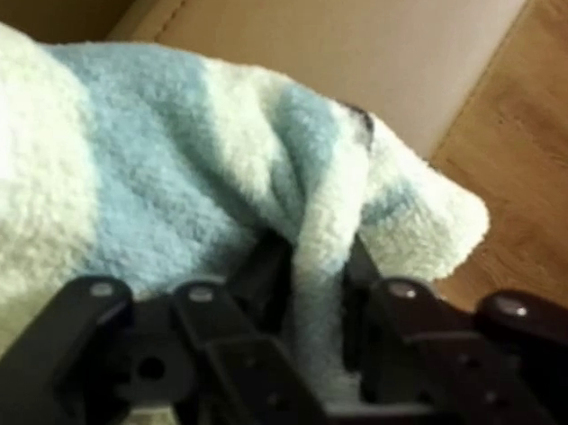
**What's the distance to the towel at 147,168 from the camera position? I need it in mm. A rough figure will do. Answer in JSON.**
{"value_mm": 144}

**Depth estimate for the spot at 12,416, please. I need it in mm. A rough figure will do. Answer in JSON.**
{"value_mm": 88}

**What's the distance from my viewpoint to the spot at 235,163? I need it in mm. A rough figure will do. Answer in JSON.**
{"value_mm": 146}

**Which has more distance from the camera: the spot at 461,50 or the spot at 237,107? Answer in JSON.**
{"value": "spot at 461,50"}

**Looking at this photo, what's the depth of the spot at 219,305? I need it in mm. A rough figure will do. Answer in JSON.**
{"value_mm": 124}

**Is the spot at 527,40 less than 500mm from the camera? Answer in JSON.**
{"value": false}

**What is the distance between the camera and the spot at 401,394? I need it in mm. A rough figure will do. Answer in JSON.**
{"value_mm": 117}

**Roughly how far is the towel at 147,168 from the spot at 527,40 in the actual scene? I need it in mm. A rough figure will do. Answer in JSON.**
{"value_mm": 1143}

